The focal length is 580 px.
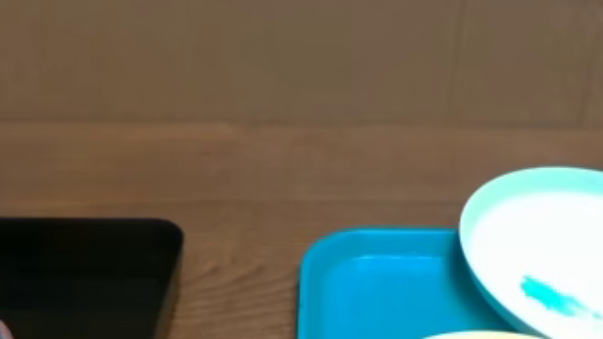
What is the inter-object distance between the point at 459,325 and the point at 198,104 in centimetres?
38.6

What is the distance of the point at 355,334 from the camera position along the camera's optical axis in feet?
1.113

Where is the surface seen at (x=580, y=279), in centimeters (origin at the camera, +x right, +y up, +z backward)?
(18.8, -7.4, -38.0)

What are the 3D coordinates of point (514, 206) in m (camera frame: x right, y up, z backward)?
(0.160, -0.028, -0.428)

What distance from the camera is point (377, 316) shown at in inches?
13.92

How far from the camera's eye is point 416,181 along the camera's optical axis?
0.511m

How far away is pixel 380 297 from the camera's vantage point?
37.1cm

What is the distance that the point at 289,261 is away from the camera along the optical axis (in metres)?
0.406

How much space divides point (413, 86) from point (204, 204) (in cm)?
26.6

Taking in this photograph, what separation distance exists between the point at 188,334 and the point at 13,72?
41.6 cm

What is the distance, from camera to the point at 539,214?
0.427 metres

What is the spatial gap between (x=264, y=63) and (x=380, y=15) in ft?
0.418

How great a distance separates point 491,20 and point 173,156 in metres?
0.341

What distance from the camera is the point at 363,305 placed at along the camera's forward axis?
0.362 metres

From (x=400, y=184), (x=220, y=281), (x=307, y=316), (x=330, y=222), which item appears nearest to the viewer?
(x=307, y=316)

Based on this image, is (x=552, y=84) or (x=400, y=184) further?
(x=552, y=84)

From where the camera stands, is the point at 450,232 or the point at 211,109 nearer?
the point at 450,232

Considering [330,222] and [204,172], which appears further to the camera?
[204,172]

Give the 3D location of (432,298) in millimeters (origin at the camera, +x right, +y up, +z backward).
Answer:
(85, -84, -368)

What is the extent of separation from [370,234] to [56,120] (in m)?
0.398

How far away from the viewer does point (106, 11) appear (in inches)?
23.34

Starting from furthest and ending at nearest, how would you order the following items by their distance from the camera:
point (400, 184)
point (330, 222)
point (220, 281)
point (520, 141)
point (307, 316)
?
1. point (520, 141)
2. point (400, 184)
3. point (330, 222)
4. point (220, 281)
5. point (307, 316)

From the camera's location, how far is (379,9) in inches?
22.95
